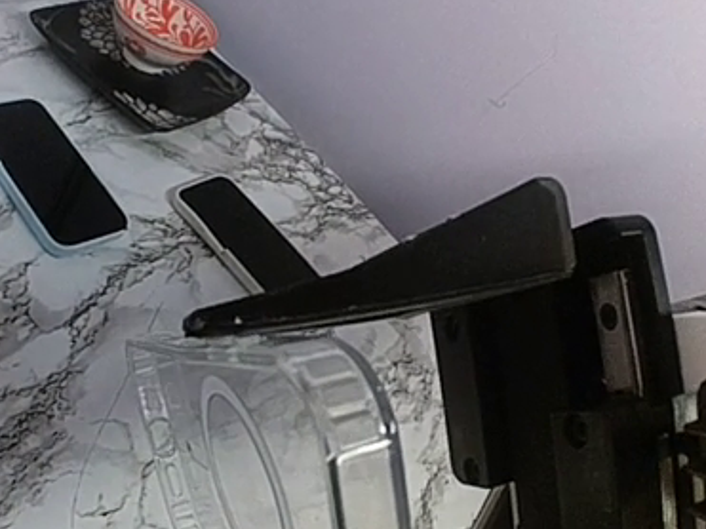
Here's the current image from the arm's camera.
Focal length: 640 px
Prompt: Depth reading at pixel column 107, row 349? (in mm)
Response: about 392 millimeters

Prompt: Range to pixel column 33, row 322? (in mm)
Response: about 367 millimeters

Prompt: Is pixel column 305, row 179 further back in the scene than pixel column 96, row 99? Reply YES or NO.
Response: YES

